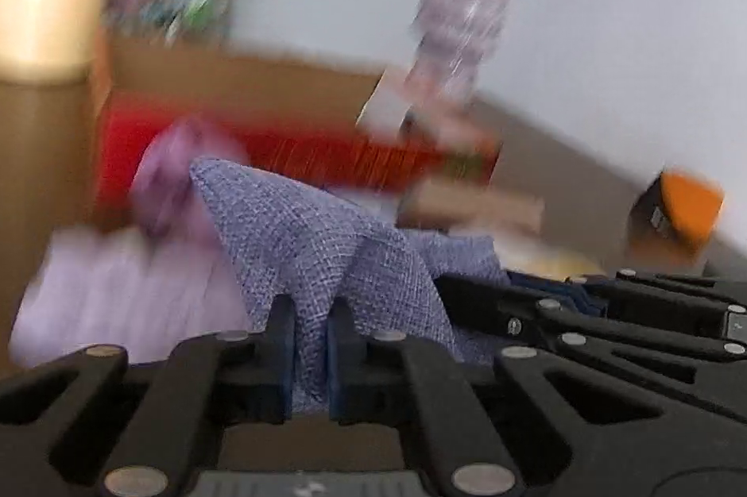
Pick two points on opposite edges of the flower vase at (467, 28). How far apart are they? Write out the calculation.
Actual size ≈ 13.0 cm
Endpoints: (418, 9), (497, 41)
Size in pixels = sqrt((497 - 418)^2 + (41 - 9)^2) = 85 px
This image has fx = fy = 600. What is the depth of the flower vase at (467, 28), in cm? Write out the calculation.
Distance from the camera = focal length * actual size / size in pixels = 600 * 13.0 / 85 = 91.8 cm
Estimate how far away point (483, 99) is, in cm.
105.9
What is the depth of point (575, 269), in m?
0.348
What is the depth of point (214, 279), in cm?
26.5
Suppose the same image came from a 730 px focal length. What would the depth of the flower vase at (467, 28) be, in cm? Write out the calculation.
Distance from the camera = focal length * actual size / size in pixels = 730 * 13.0 / 85 = 111.6 cm
